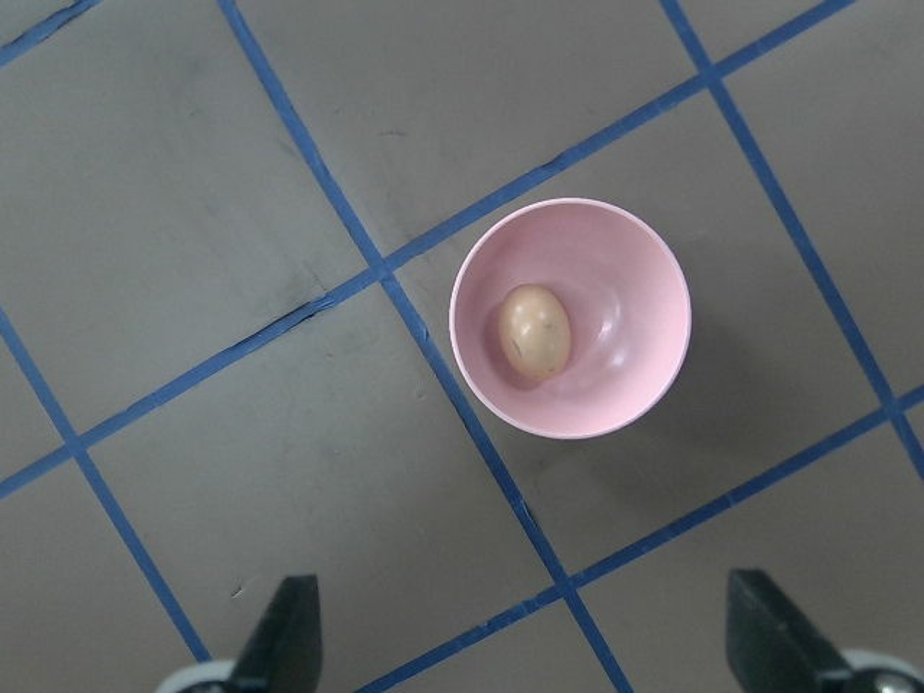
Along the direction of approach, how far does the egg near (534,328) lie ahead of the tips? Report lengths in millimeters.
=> About 236 millimeters.
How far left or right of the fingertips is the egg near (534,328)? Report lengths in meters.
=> Estimate: 0.028 meters to the right.
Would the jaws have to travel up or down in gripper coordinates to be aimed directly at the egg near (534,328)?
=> It's up in the gripper's frame.
